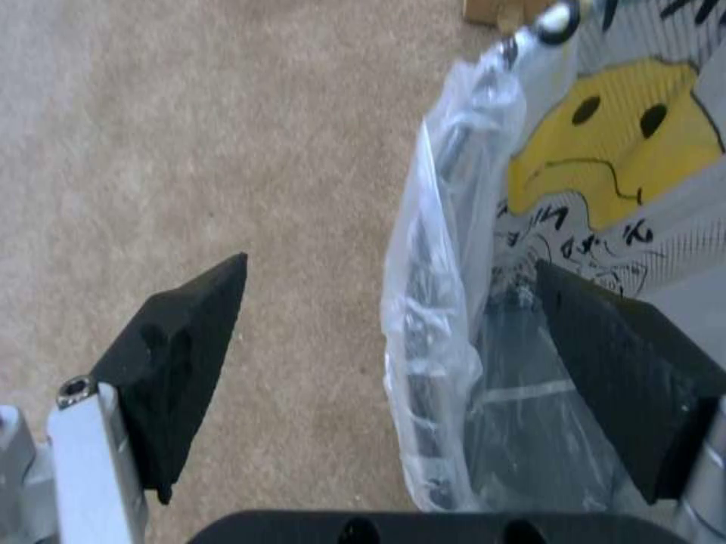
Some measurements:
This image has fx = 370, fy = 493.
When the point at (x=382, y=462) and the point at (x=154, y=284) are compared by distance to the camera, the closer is the point at (x=382, y=462).
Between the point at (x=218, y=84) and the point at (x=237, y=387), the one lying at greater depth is the point at (x=218, y=84).
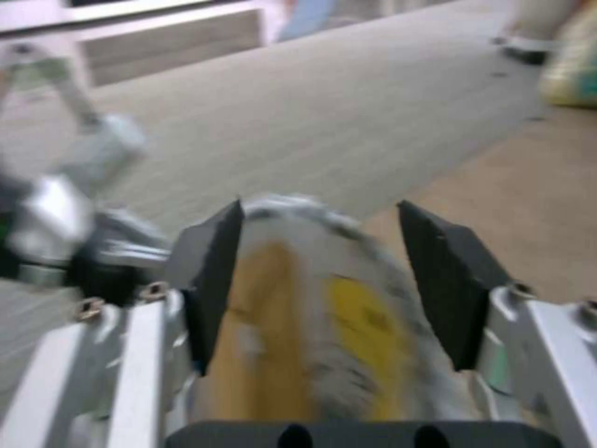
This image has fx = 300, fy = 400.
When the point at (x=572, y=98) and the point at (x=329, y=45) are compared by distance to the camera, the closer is the point at (x=572, y=98).
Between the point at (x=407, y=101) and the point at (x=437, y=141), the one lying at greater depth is the point at (x=407, y=101).
